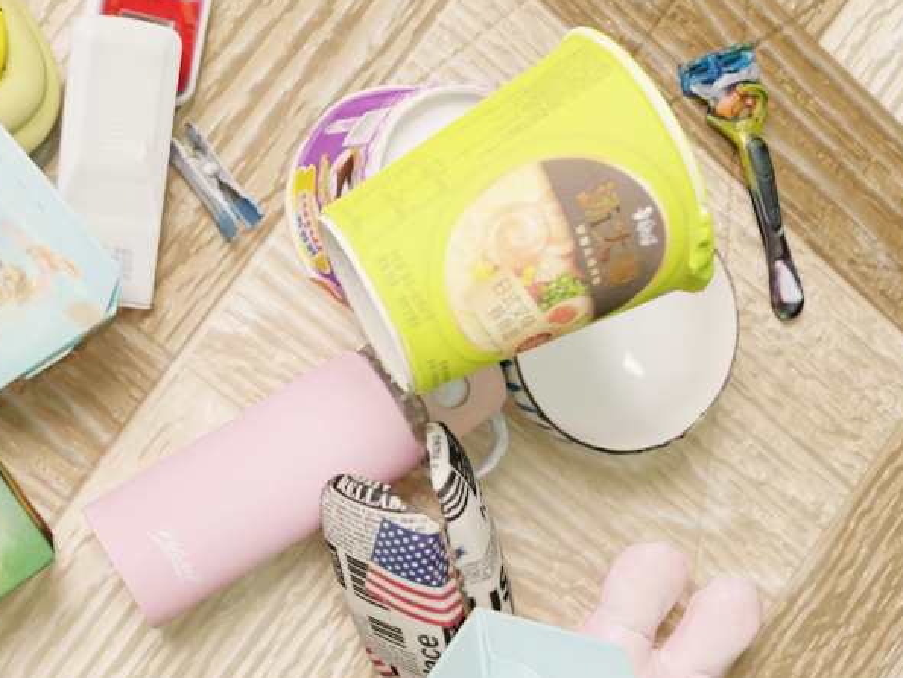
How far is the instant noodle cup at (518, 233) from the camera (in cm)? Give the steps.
Opposite edges: (350, 308), (681, 127)
True span ≈ 14.5 cm
Span in the image = √((681 − 350)² + (308 − 127)²) = 377 px
Focal length ≈ 1390 px
Distance from the camera = focal length × true span / span in the image = 1390 × 14.5 / 377 = 53.5 cm
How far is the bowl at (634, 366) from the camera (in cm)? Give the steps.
Opposite edges: (516, 406), (735, 295)
True span ≈ 11.8 cm
Span in the image = √((735 − 516)² + (406 − 295)²) = 246 px
Distance from the camera = focal length × true span / span in the image = 1390 × 11.8 / 246 = 66.7 cm
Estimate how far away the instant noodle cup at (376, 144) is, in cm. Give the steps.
Opposite edges: (474, 84), (330, 295)
True span ≈ 11.5 cm
Span in the image = √((474 − 330)² + (295 − 84)²) = 255 px
Distance from the camera = focal length × true span / span in the image = 1390 × 11.5 / 255 = 62.7 cm
